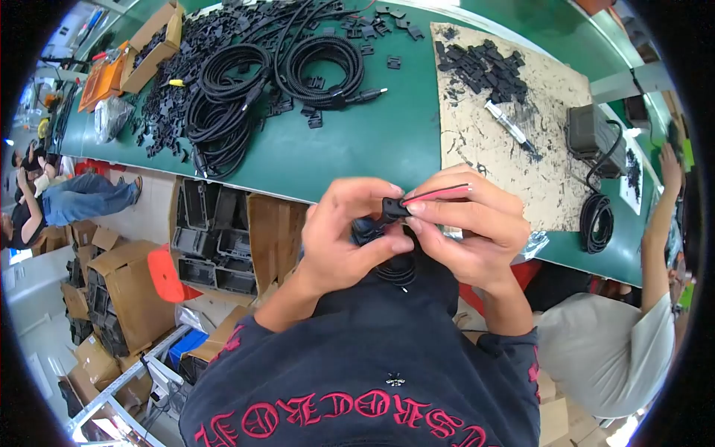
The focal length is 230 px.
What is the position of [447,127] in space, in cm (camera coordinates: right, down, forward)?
(14.5, -14.6, 30.5)

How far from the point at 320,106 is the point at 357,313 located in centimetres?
34.5

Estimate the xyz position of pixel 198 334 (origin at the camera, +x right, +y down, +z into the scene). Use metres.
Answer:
(-1.291, 0.931, 1.449)

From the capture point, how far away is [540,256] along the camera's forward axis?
0.321 metres

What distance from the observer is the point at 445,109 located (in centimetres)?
30.2

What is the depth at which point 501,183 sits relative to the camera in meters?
0.309

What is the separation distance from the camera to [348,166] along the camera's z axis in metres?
0.333

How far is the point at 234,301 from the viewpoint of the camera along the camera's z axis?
1.349 m

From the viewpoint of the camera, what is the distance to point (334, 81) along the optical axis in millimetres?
312

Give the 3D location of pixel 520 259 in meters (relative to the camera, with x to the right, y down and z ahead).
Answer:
(0.301, 0.064, 0.327)

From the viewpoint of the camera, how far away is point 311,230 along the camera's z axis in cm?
17.8

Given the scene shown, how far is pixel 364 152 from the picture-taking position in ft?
1.073

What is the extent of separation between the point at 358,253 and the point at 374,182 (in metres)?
0.061

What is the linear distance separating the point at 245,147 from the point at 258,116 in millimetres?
57

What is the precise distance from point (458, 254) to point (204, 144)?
0.431 m

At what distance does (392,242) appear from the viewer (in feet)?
0.540
